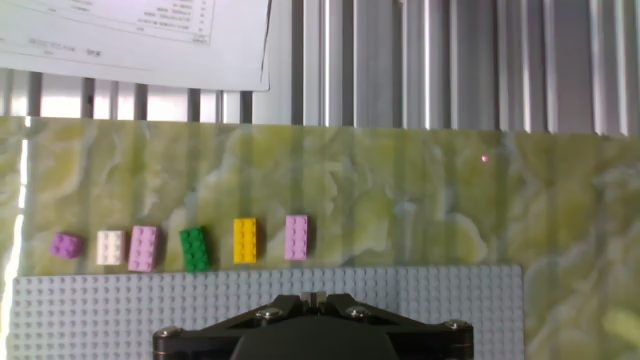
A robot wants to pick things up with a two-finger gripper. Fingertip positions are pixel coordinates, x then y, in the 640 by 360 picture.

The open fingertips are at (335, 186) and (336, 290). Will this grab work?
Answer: No

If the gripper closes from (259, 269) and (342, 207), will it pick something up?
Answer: No

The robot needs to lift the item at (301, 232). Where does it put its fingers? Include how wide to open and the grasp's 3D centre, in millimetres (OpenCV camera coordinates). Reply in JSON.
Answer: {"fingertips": [[272, 238], [320, 238]], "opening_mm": 36, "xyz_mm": [-20, 47, 342]}

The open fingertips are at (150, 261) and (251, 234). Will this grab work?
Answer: No

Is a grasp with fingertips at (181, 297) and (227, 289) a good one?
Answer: No

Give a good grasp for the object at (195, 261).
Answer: [[170, 255], [222, 243]]

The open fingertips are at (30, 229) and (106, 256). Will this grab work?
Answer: No

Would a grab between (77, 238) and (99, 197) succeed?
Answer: No

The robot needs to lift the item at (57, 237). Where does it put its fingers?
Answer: [[50, 202], [81, 289]]

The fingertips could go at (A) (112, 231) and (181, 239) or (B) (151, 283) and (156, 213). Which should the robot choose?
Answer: B

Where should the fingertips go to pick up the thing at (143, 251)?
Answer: [[144, 280], [149, 215]]

